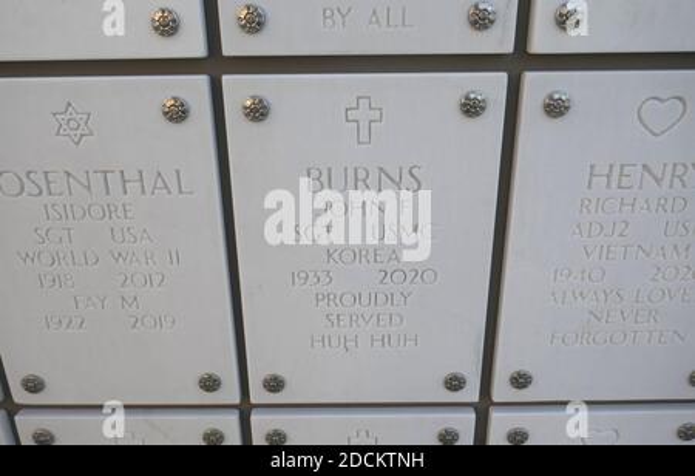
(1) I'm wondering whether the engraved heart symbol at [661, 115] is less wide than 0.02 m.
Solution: No.
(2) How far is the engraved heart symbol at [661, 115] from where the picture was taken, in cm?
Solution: 84.9 cm.
